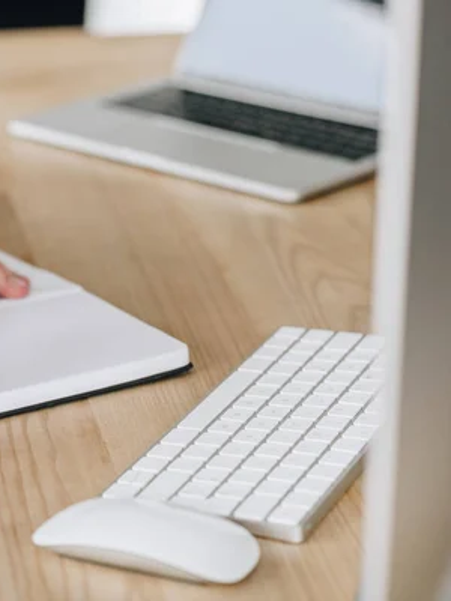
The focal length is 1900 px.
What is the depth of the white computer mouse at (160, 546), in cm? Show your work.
Opposite edges: (47, 520), (258, 563)
True size ≈ 10.7 cm
Size in pixels = √((258 − 47)² + (563 − 520)²) = 215 px
Distance from the camera = focal length × true size ÷ size in pixels = 1900 × 10.7 ÷ 215 = 94.6 cm
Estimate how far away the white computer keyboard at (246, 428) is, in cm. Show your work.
Opposite edges: (102, 496), (375, 338)
True size ≈ 17.3 cm
Size in pixels = √((375 − 102)² + (496 − 338)²) = 315 px
Distance from the camera = focal length × true size ÷ size in pixels = 1900 × 17.3 ÷ 315 = 104.3 cm
